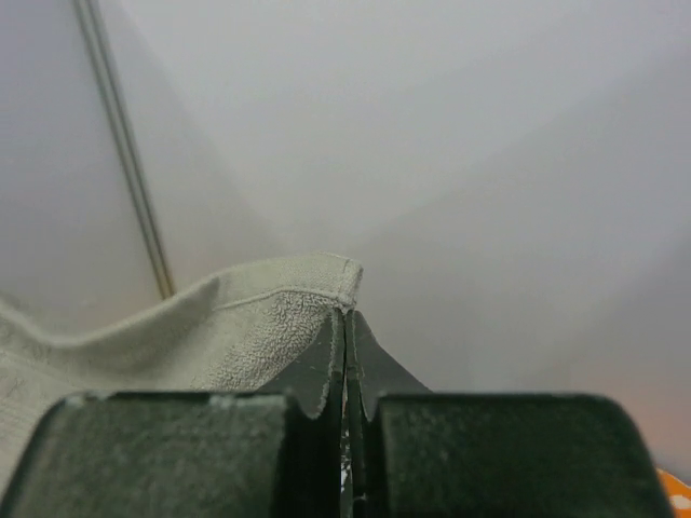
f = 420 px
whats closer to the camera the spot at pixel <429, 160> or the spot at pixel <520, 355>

the spot at pixel <429, 160>

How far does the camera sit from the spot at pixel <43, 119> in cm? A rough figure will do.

roughly 74 cm

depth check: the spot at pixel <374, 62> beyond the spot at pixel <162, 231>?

no

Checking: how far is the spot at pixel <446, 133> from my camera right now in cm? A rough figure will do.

roughly 60 cm

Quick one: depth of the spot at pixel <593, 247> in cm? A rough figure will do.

roughly 58 cm

